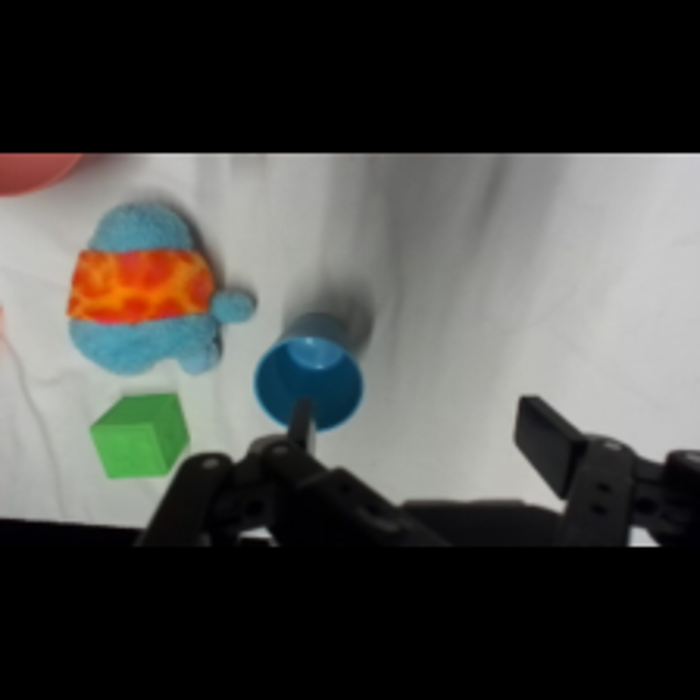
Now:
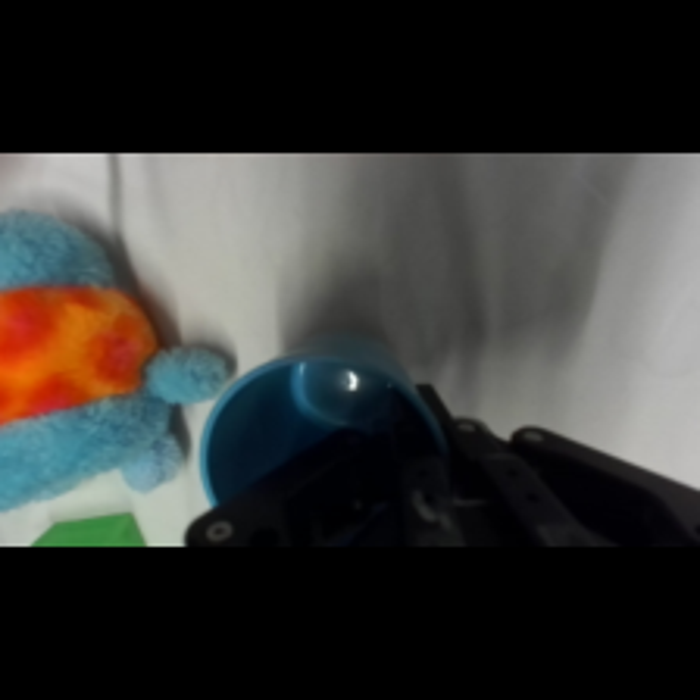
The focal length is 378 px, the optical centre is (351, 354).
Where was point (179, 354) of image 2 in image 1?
[228, 293]
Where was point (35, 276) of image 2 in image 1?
[162, 243]
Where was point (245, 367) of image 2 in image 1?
[263, 307]
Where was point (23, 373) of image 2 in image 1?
[156, 295]
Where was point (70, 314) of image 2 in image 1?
[179, 265]
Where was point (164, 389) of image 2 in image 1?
[220, 312]
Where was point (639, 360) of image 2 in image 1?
[488, 325]
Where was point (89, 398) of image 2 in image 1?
[185, 312]
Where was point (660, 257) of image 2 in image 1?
[503, 269]
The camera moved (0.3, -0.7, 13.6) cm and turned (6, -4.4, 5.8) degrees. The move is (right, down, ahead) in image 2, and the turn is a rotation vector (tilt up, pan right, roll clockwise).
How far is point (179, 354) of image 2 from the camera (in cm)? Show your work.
Same point in image 1: (228, 293)
Lens distortion: small
Without the rotation = (228, 293) rotated by (-6, 4.4, -5.8) degrees = (257, 345)
Disparity in x = 257 - 179 = 78 px
Pixels from centre = 257 - 351 = -94 px
Depth = (focal length × move right - pixels from centre × move ahead) / disparity = (378 × 0.3 - (-94) × 13.6) / 78 = (113.4 - (-1278.4)) / 78 = 1391.8 / 78 = 17.8 cm
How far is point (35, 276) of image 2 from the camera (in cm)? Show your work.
Same point in image 1: (162, 243)
Lens distortion: small
Without the rotation = (162, 243) rotated by (-6, 4.4, -5.8) degrees = (193, 305)
Disparity in x = 193 - 35 = 158 px
Pixels from centre = 193 - 351 = -158 px
Depth = (focal length × move right - pixels from centre × move ahead) / disparity = (378 × 0.3 - (-158) × 13.6) / 158 = (113.4 - (-2148.8)) / 158 = 2262.2 / 158 = 14.3 cm
